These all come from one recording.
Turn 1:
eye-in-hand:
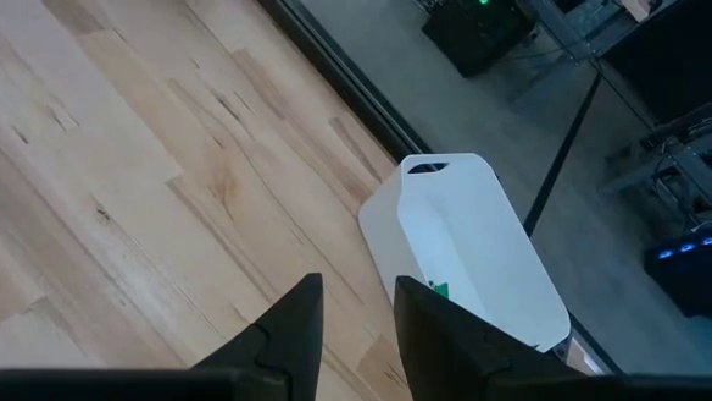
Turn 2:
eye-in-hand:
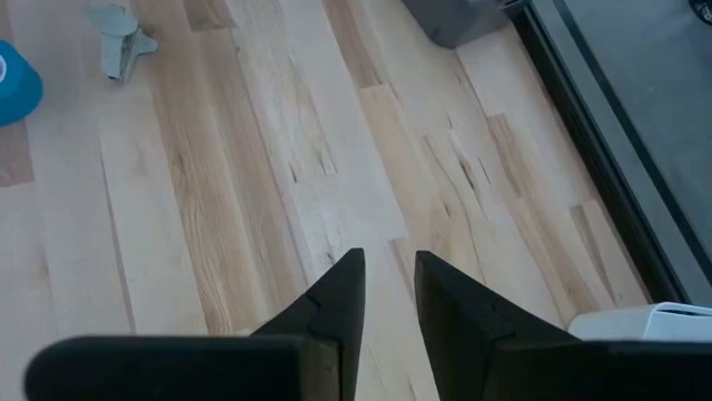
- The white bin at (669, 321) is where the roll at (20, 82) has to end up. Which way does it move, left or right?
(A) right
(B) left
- A
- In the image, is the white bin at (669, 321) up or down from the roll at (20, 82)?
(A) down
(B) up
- A
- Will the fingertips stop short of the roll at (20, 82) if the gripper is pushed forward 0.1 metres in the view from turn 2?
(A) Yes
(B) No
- A
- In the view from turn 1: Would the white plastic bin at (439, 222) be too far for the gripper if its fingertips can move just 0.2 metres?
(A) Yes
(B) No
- A
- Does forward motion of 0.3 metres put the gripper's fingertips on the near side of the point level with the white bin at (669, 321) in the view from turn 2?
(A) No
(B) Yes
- A
